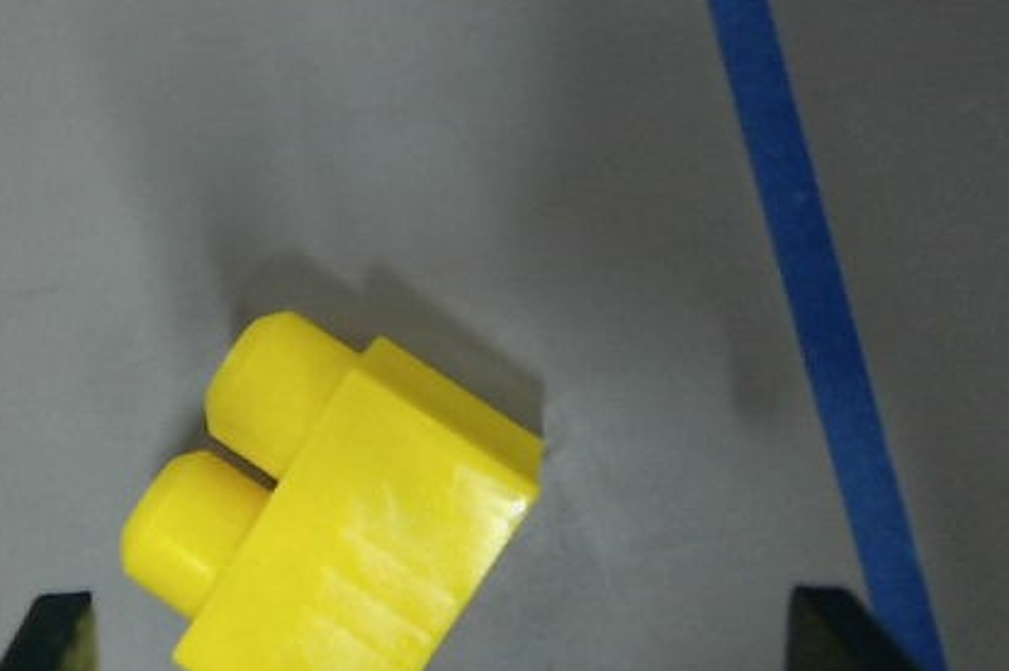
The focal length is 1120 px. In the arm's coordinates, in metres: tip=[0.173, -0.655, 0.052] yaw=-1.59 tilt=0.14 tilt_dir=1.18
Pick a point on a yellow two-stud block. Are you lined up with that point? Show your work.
Yellow two-stud block: pixel (322, 584)
Going straight down, the gripper lands at: (453, 555)
Offset right in the image ≈ -0.022 m
Offset up in the image ≈ -0.005 m
Image right, in the arm's axes = (cos(yaw), sin(yaw)) = (cos(-1.59), sin(-1.59)) = (-0.019, -1.000)
Image up, in the arm's axes = (-sin(yaw), cos(yaw)) = (1.000, -0.019)
Move = offset right × image right + offset up × image up = -0.022 × (-0.019, -1.000) + (-0.005) × (1.000, -0.019) = (-0.005, 0.022) m
Goal = tip + move = (0.173, -0.655) + (-0.005, 0.022) = (0.168, -0.633) m
Length of the move = √((-0.005)² + 0.022²) = 0.023 m
Lined up (within 0.02 m)? 0.023 ≥ 0.02, so no
